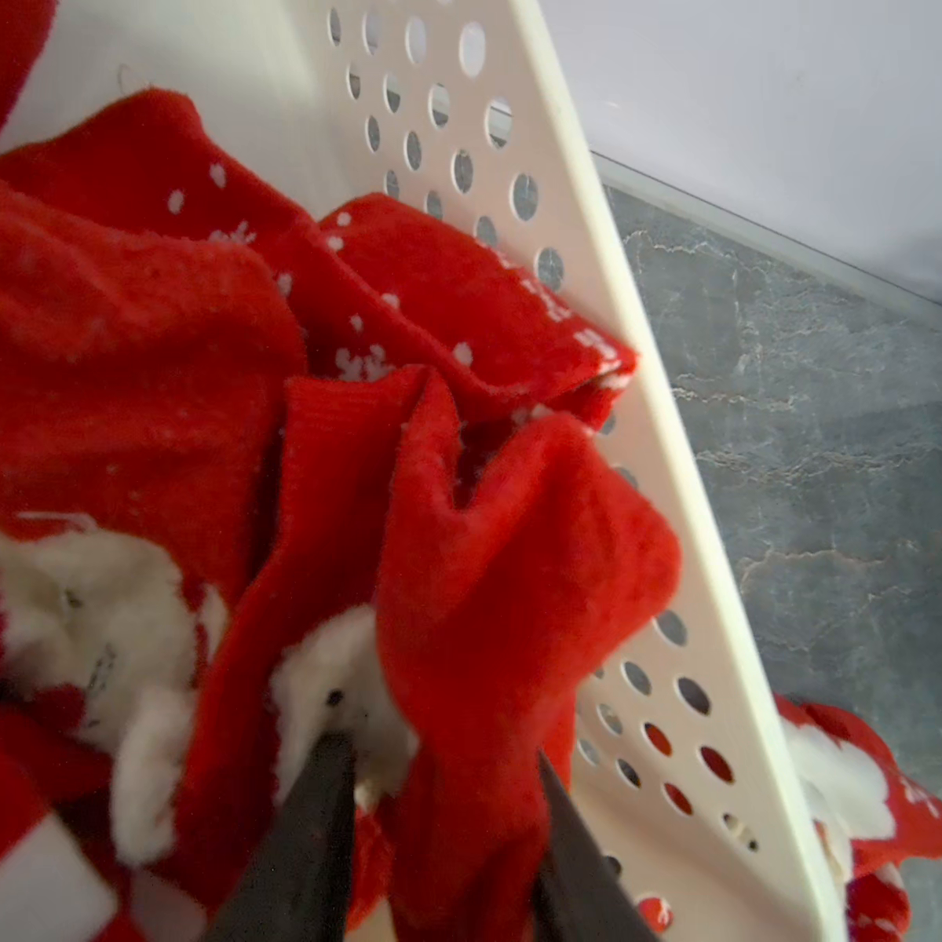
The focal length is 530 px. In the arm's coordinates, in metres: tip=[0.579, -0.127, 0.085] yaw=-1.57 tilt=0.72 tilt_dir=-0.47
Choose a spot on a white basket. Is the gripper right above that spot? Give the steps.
White basket: at (734, 865)
Going straight down, the gripper lands at: (332, 685)
Gap right in the picture ≈ 0.074 m
Gap up in the picture ≈ -0.027 m
Picture right, in the arm's axes = (cos(yaw), sin(yaw)) = (cos(-1.57), sin(-1.57)) = (0.001, -1.000)
Picture up, in the arm's axes = (-sin(yaw), cos(yaw)) = (1.000, 0.001)
Move = gap right · picture right + gap up · picture up = 0.074 · (0.001, -1.000) + (-0.027) · (1.000, 0.001) = (-0.027, -0.074) m
Goal = tip + move = (0.579, -0.127) + (-0.027, -0.074) = (0.552, -0.201) m
Length of the move = √((-0.027)² + (-0.074)²) = 0.079 m
Lined up (within 0.02 m)? 0.079 ≥ 0.02, so no
